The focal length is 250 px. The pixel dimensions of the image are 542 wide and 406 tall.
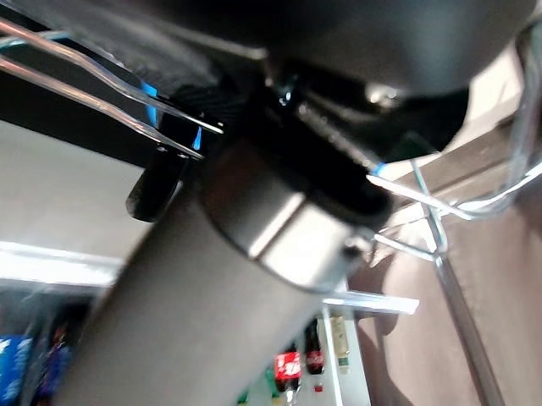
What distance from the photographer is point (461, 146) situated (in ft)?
3.351

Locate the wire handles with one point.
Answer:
(106, 76)

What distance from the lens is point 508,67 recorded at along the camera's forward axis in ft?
2.529

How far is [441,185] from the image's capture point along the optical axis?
1045 millimetres

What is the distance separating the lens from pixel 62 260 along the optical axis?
1.176ft

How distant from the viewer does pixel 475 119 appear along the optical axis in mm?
961
